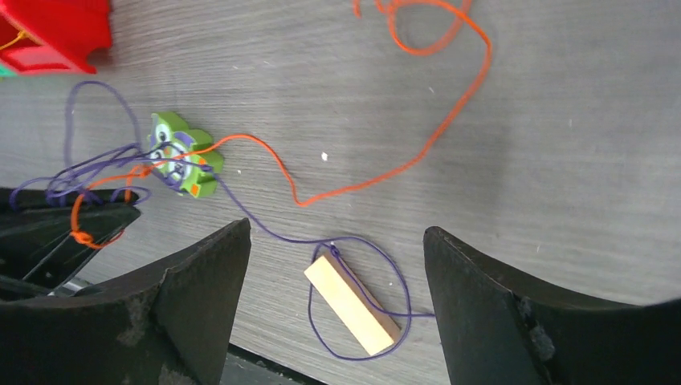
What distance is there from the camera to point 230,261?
12.7cm

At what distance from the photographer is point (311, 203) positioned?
25.0cm

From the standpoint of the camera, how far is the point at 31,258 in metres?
0.23

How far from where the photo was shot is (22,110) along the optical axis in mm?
423

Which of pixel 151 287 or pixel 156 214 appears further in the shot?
pixel 156 214

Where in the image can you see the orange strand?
(438,136)

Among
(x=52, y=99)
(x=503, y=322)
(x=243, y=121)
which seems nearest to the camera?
(x=503, y=322)

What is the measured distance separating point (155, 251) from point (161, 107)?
152 millimetres

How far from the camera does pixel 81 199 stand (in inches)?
9.36

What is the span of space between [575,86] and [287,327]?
0.855 feet

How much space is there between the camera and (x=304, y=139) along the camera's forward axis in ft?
0.79

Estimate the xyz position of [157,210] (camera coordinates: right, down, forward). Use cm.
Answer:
(-18.2, 1.6, 33.9)

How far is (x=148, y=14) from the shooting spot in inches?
11.16

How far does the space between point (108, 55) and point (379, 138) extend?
0.918 ft

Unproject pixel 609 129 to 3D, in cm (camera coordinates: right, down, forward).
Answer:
(12.4, -3.0, 16.0)

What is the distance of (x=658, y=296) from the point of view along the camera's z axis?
166 millimetres

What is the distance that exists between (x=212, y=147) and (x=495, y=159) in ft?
0.69

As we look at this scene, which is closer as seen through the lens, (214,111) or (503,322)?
(503,322)
